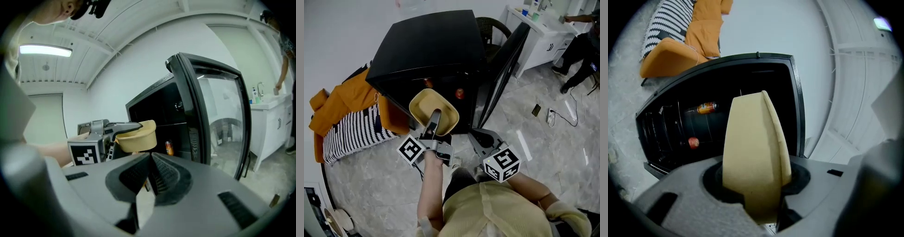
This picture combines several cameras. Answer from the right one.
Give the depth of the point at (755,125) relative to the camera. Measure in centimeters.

Roughly 9 cm from the viewpoint.

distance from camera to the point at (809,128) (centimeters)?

137 cm from the camera.

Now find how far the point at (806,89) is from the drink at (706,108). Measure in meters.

About 1.31 m.

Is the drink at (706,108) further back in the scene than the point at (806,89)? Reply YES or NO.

NO.

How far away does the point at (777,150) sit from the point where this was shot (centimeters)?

Approximately 7 cm.

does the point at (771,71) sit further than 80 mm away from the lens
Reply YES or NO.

YES.

